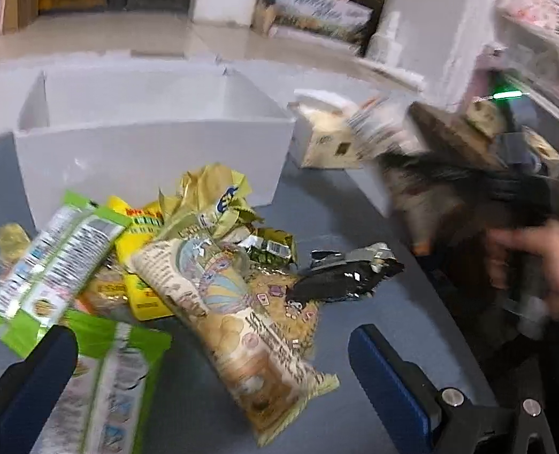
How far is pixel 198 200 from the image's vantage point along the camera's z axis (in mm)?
273

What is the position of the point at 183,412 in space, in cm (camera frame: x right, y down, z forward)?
(-6.5, 13.7, 20.7)

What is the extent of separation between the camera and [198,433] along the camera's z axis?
19.8 cm

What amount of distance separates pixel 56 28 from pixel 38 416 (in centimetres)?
78.3

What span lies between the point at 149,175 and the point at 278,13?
0.671 metres

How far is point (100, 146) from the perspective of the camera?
0.252 m

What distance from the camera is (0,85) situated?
0.335 m

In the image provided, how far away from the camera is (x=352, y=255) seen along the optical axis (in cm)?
29.3

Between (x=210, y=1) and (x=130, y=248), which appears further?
(x=210, y=1)

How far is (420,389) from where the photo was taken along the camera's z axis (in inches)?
3.06

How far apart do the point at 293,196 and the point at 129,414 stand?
1.120 feet

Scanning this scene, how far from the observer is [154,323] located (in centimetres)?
24.9

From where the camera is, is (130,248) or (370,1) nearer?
(130,248)

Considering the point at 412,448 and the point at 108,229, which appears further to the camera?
the point at 108,229

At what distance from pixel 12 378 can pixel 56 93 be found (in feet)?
1.444

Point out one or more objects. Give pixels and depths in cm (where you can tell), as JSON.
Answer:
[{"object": "tan long packet", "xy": [238, 332], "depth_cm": 21.6}, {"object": "open white box", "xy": [147, 135], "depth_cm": 27.0}, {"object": "cream tissue box", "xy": [324, 135], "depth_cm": 47.8}, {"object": "blue-grey table", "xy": [356, 397]}]

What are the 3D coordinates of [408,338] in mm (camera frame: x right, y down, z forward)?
(144, 117, 323)

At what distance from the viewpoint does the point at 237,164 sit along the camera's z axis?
34.5 centimetres
